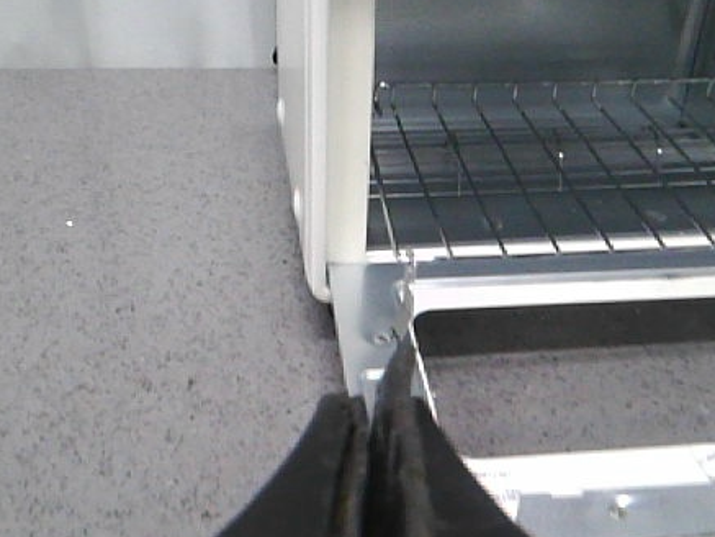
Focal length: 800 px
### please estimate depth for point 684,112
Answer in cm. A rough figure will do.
56 cm

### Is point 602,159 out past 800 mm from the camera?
nope

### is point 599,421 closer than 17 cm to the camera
nope

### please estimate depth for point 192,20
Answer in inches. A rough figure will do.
28 in

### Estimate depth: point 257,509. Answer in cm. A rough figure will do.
8 cm

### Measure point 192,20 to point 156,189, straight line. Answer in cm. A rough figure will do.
24 cm

